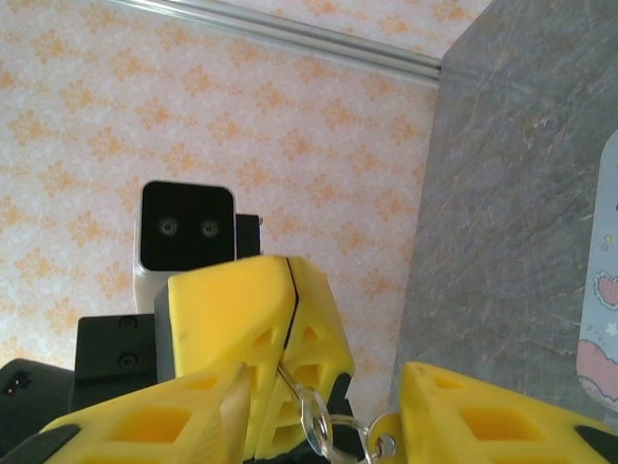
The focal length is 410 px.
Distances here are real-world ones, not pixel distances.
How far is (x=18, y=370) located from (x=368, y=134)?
64.0 centimetres

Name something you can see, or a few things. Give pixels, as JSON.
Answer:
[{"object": "key ring", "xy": [318, 425]}]

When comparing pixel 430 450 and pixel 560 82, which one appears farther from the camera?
pixel 560 82

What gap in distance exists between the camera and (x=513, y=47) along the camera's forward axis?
45.5 centimetres

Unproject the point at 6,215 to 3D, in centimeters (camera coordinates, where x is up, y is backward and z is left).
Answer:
(2.8, -68.2, 49.0)

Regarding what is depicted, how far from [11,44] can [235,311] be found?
833 mm

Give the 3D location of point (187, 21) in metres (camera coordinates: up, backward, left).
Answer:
(0.369, -0.723, 0.213)

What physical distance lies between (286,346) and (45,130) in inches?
29.74

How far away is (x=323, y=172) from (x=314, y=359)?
2.082 ft

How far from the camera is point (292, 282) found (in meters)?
0.102

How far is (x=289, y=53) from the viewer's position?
736mm

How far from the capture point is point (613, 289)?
0.178m

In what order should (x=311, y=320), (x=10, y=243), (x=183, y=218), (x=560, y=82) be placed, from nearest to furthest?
1. (x=311, y=320)
2. (x=183, y=218)
3. (x=560, y=82)
4. (x=10, y=243)

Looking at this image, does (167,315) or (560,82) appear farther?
(560,82)

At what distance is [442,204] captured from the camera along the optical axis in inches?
22.62

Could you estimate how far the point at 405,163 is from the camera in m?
0.745

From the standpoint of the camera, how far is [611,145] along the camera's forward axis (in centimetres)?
19.3

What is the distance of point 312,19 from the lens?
695 mm
